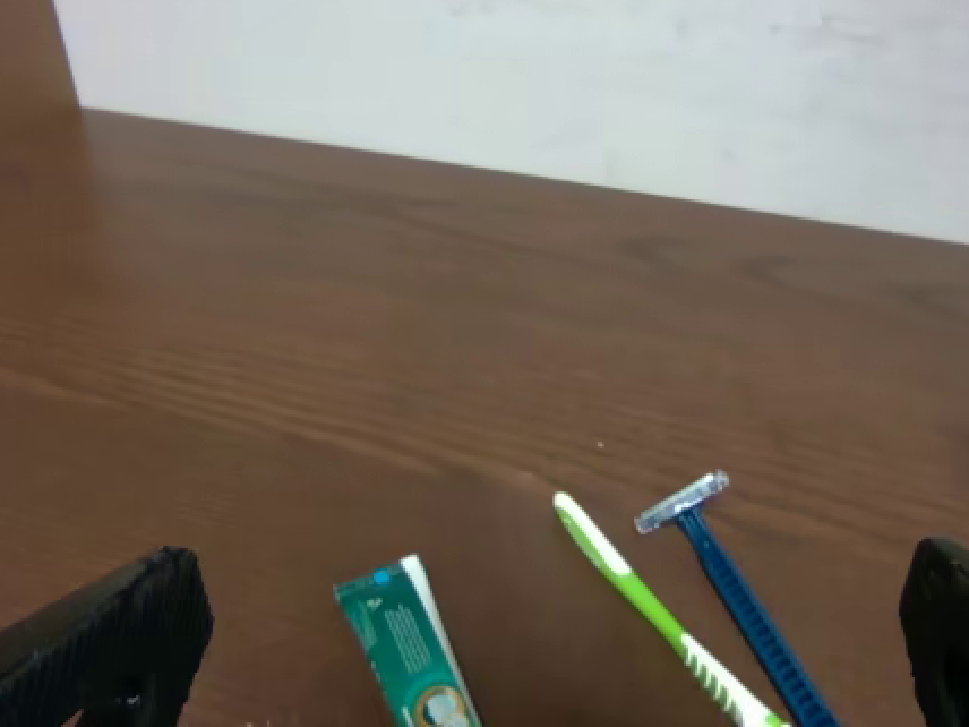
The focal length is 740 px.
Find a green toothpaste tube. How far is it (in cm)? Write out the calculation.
Position in the image: (408, 642)
Opposite edges: (371, 670), (449, 638)
Size in pixels = sqrt((449 - 371)^2 + (670 - 638)^2) = 84 px
True size: about 2.7 cm
Distance from the camera = focal length * true size / size in pixels = 740 * 2.7 / 84 = 23.8 cm
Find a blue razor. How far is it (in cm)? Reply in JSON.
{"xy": [725, 578], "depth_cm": 28.9}
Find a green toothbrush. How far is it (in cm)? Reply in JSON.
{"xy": [659, 626], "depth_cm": 26.9}
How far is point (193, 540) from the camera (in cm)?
29.2
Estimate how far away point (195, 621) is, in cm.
10.0
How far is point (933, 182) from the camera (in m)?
0.561
